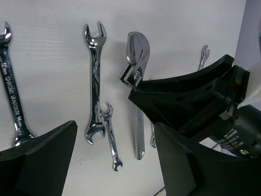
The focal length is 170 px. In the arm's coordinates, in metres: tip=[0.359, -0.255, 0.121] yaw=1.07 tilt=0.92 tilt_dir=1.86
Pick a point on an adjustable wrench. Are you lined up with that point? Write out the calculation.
Adjustable wrench: pixel (137, 64)
Spot straight below the gripper: (67, 103)
Offset right in the image ≈ 0.077 m
Offset up in the image ≈ 0.048 m
Image right, in the arm's axes = (cos(yaw), sin(yaw)) = (cos(1.07), sin(1.07)) = (0.480, 0.877)
Image up, in the arm's axes = (-sin(yaw), cos(yaw)) = (-0.877, 0.480)
Move = offset right · image right + offset up · image up = 0.077 · (0.480, 0.877) + 0.048 · (-0.877, 0.480) = (-0.005, 0.091) m
New position = tip + move = (0.359, -0.255) + (-0.005, 0.091) = (0.354, -0.164) m
Distance to move = √((-0.005)² + 0.091²) = 0.091 m
Lined up (within 0.02 m)? 0.091 ≥ 0.02, so no
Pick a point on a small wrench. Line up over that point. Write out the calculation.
Small wrench: pixel (110, 139)
Spot straight below the gripper: (67, 103)
Offset right in the image ≈ 0.068 m
Offset up in the image ≈ -0.077 m
Image right, in the arm's axes = (cos(yaw), sin(yaw)) = (cos(1.07), sin(1.07)) = (0.480, 0.877)
Image up, in the arm's axes = (-sin(yaw), cos(yaw)) = (-0.877, 0.480)
Move = offset right · image right + offset up · image up = 0.068 · (0.480, 0.877) + (-0.077) · (-0.877, 0.480) = (0.100, 0.023) m
New position = tip + move = (0.359, -0.255) + (0.100, 0.023) = (0.459, -0.232) m
Distance to move = √(0.100² + 0.023²) = 0.103 m
Lined up to begin with (within 0.02 m)? 0.103 ≥ 0.02, so no
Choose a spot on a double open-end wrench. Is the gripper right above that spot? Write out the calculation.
Double open-end wrench: pixel (95, 81)
Spot straight below the gripper: (67, 103)
Offset right in the image ≈ 0.040 m
Offset up in the image ≈ 0.024 m
Image right, in the arm's axes = (cos(yaw), sin(yaw)) = (cos(1.07), sin(1.07)) = (0.480, 0.877)
Image up, in the arm's axes = (-sin(yaw), cos(yaw)) = (-0.877, 0.480)
Move = offset right · image right + offset up · image up = 0.040 · (0.480, 0.877) + 0.024 · (-0.877, 0.480) = (-0.002, 0.047) m
New position = tip + move = (0.359, -0.255) + (-0.002, 0.047) = (0.357, -0.208) m
Distance to move = √((-0.002)² + 0.047²) = 0.047 m
Lined up (within 0.02 m)? 0.047 ≥ 0.02, so no
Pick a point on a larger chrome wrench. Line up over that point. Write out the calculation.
Larger chrome wrench: pixel (10, 86)
Spot straight below the gripper: (67, 103)
Offset right in the image ≈ -0.061 m
Offset up in the image ≈ 0.030 m
Image right, in the arm's axes = (cos(yaw), sin(yaw)) = (cos(1.07), sin(1.07)) = (0.480, 0.877)
Image up, in the arm's axes = (-sin(yaw), cos(yaw)) = (-0.877, 0.480)
Move = offset right · image right + offset up · image up = -0.061 · (0.480, 0.877) + 0.030 · (-0.877, 0.480) = (-0.056, -0.039) m
New position = tip + move = (0.359, -0.255) + (-0.056, -0.039) = (0.303, -0.294) m
Distance to move = √((-0.056)² + (-0.039)²) = 0.068 m
Lined up to begin with (within 0.02 m)? 0.068 ≥ 0.02, so no
